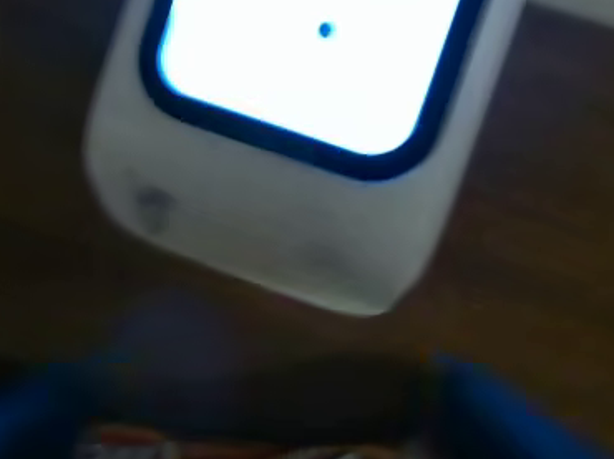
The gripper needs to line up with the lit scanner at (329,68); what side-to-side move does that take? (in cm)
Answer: 1.7 centimeters to the right
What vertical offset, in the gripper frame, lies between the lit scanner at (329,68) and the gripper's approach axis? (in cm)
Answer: 4.3 centimeters up
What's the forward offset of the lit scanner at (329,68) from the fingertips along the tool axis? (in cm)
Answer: 5.4 centimeters
